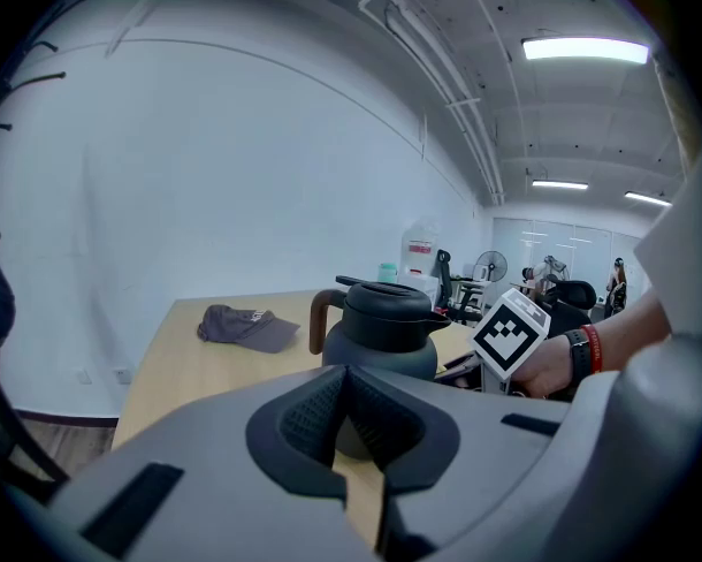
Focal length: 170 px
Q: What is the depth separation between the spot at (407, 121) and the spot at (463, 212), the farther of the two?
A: 4.5 ft
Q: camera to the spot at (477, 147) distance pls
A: 6.3 ft
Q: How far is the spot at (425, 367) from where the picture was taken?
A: 0.5 ft
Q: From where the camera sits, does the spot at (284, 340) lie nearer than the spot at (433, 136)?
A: Yes
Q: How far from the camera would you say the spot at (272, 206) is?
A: 2.7 ft
